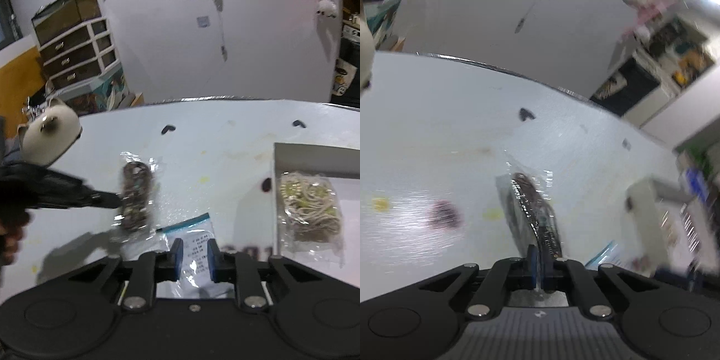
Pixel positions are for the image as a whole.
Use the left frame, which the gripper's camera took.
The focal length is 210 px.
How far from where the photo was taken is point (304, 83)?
0.864 meters

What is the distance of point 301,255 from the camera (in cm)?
19.6

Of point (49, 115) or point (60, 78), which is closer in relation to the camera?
point (49, 115)

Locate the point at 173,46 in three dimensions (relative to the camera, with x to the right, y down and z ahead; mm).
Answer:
(-48, -683, 892)

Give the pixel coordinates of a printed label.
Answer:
(195, 244)

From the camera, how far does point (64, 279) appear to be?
61 mm

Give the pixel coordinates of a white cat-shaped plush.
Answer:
(51, 136)

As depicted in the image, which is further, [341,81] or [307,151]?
[341,81]

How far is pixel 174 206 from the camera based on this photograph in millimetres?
284

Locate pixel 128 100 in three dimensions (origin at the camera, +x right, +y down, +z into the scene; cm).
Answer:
(-29.6, -45.0, 108.4)

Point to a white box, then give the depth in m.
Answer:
(330, 160), 0.239 m

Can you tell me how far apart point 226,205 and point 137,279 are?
0.213 m

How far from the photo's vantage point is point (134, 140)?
1.336 feet

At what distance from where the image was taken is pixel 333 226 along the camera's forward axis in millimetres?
178

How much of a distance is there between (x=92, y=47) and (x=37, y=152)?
0.641 metres

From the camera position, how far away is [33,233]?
0.308 meters

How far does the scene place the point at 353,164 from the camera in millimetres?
229

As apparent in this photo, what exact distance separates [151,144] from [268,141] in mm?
214

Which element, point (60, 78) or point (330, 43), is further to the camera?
point (60, 78)

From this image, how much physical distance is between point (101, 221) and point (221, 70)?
0.965 meters
